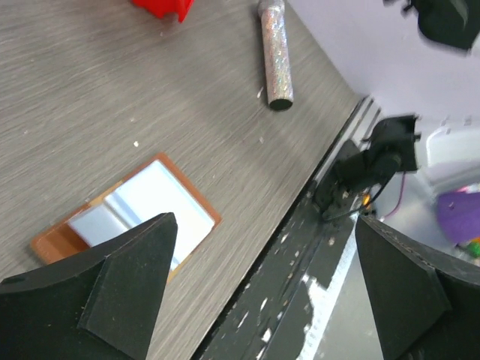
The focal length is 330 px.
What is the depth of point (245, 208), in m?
0.413
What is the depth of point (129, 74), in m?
0.370
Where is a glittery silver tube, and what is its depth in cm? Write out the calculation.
Position in the image: (278, 95)
Endpoints: (264, 56), (288, 53)
Size in pixels = √((288 − 264)² + (56 − 53)²) = 24 px
True size ≈ 3.9 cm
Depth = focal length × true size / size in pixels = 330 × 3.9 / 24 = 53.6 cm
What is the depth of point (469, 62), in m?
0.648
